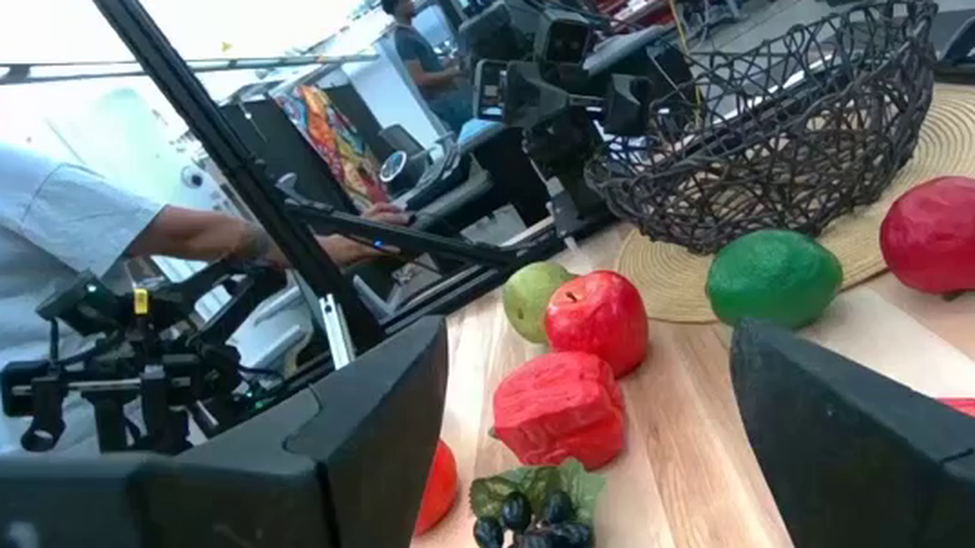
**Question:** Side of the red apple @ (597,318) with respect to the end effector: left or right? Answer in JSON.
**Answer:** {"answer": "right"}

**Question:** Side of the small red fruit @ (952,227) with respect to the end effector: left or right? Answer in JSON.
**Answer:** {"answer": "right"}

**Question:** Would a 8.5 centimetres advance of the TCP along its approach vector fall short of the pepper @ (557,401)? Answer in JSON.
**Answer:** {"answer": true}

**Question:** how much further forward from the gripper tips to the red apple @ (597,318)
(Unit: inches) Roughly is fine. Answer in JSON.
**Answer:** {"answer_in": 10}

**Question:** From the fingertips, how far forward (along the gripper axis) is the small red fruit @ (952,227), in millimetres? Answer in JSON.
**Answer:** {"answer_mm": 189}

